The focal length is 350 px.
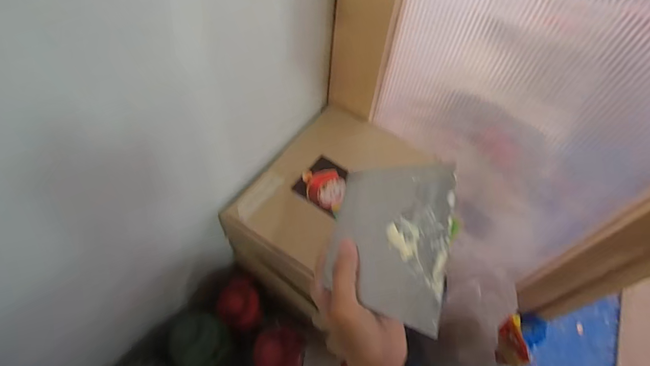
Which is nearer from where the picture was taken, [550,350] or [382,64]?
[382,64]

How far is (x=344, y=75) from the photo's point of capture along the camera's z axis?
21.95 inches

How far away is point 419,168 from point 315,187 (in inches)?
8.16

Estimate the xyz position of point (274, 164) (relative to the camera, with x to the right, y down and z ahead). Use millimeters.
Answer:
(-76, -27, 529)

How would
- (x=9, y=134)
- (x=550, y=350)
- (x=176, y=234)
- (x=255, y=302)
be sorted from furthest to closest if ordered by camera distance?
(x=550, y=350) > (x=255, y=302) > (x=176, y=234) > (x=9, y=134)

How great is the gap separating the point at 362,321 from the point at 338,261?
51 mm

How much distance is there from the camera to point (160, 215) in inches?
16.69

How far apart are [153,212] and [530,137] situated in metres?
1.009

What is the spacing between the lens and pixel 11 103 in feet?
0.864

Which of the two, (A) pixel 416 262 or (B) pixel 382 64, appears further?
(B) pixel 382 64

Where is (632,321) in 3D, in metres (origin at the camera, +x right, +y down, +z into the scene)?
(1.415, 0.636, 1.610)

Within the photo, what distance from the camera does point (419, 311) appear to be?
0.887 feet

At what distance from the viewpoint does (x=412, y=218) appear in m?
0.305

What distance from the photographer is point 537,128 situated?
100.0cm

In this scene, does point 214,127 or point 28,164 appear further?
point 214,127

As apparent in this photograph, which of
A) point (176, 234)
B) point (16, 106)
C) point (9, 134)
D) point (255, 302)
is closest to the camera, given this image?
point (9, 134)

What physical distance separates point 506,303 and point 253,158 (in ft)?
1.442

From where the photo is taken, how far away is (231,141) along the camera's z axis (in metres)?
0.427

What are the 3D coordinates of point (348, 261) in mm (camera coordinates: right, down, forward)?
(20, 66, 294)

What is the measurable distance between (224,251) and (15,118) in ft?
1.263

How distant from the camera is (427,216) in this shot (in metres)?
0.301

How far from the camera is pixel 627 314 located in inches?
63.91
